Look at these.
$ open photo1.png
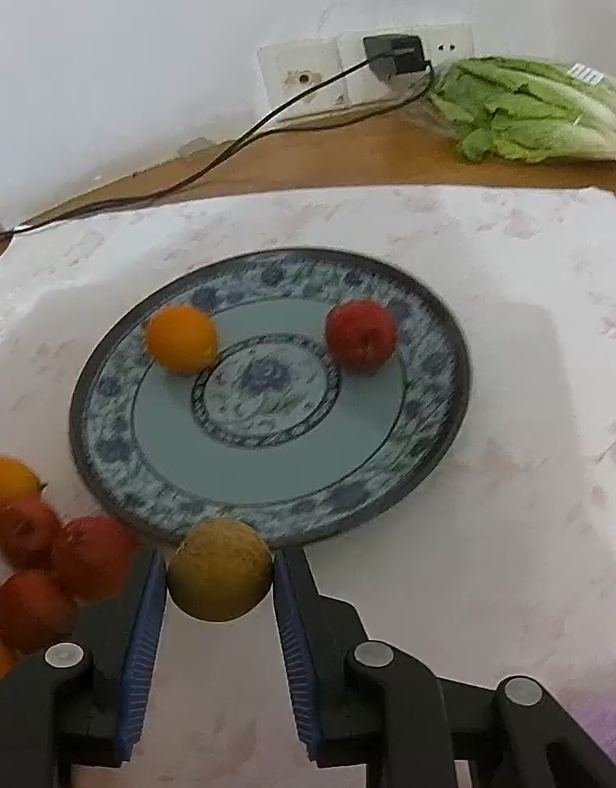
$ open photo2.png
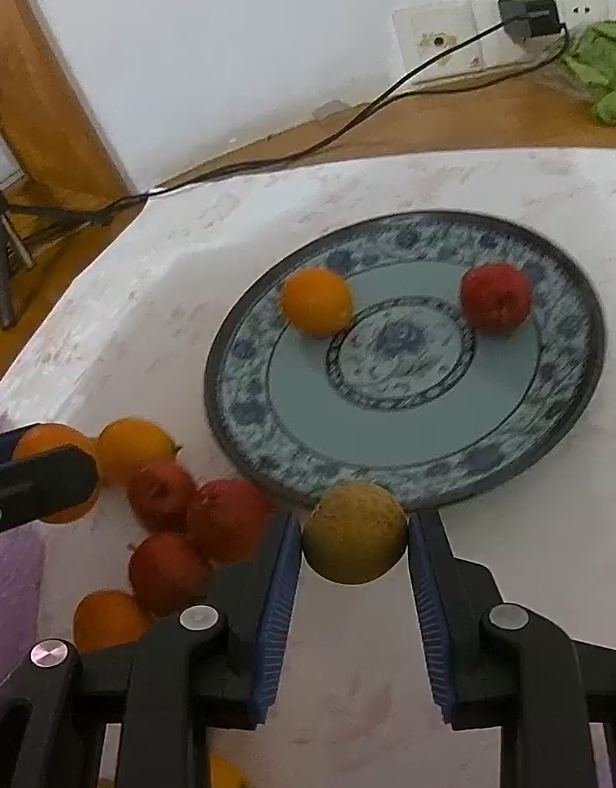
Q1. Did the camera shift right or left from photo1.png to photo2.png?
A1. Left.

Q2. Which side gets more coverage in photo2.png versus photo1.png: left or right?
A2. Left.

